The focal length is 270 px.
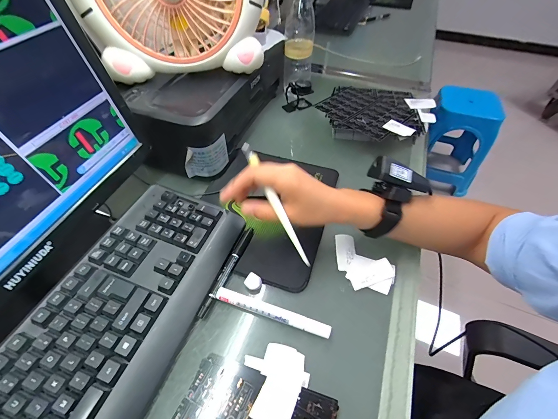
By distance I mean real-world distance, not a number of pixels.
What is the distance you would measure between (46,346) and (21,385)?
3.4 cm

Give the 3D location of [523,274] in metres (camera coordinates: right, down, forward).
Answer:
(0.262, 0.069, 0.288)

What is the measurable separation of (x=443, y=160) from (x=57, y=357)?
2117 millimetres

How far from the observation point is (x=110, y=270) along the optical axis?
0.326m

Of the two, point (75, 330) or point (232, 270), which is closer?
point (75, 330)

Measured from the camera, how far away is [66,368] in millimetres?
263

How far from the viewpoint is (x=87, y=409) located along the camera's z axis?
0.249 meters

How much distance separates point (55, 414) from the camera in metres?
0.243

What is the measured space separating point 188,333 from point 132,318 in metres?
0.065

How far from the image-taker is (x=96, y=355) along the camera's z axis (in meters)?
0.273

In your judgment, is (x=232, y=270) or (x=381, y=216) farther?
(x=232, y=270)

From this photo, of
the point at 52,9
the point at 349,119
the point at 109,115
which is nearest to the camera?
the point at 52,9

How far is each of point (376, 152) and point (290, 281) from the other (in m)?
0.365

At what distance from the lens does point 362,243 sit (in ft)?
1.278

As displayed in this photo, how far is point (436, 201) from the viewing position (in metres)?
0.355

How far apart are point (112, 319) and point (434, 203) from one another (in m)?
0.412

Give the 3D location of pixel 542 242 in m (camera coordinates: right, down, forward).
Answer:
(0.265, 0.033, 0.269)

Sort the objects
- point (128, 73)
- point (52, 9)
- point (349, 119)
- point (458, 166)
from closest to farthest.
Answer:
point (52, 9), point (128, 73), point (349, 119), point (458, 166)

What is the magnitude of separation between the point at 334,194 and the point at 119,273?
27.5 cm

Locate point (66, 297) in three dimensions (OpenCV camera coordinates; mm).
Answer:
(-241, 99, 304)

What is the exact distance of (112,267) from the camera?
0.328 metres

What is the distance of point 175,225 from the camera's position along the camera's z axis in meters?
0.373
